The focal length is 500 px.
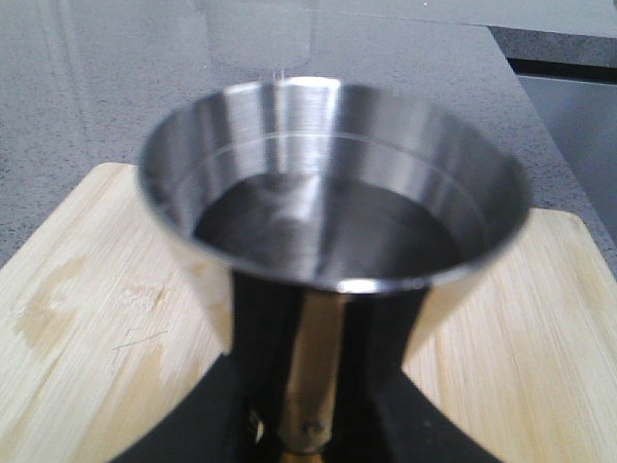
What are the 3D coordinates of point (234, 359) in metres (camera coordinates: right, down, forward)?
(-0.009, 0.016, 0.065)

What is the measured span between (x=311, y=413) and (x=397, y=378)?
0.022 meters

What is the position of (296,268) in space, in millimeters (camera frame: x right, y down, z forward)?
(-2, 6, 88)

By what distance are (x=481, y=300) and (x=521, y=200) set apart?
168 millimetres

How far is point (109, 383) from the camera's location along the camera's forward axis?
0.592 ft

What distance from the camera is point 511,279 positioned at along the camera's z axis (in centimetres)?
23.7

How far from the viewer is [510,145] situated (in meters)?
0.391

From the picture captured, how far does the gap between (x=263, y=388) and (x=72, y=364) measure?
0.139 metres

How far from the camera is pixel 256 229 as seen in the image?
0.279 ft

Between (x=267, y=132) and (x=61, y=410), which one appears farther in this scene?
(x=61, y=410)

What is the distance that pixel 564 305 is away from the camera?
22.5cm

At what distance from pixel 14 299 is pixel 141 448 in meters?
0.172

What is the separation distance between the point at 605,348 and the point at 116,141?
31.5 centimetres

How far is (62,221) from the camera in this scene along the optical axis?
252 mm

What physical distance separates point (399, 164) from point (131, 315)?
0.507 ft

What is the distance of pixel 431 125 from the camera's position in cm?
8.1

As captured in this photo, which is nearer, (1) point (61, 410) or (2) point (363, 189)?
(2) point (363, 189)

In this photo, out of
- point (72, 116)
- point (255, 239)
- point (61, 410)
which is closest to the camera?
point (255, 239)

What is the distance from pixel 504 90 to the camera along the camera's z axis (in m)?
0.481

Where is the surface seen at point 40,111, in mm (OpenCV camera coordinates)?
(-204, -92, 385)

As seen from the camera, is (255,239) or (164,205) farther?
(255,239)

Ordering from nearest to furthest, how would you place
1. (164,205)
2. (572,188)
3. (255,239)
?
(164,205) < (255,239) < (572,188)

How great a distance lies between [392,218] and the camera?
89mm
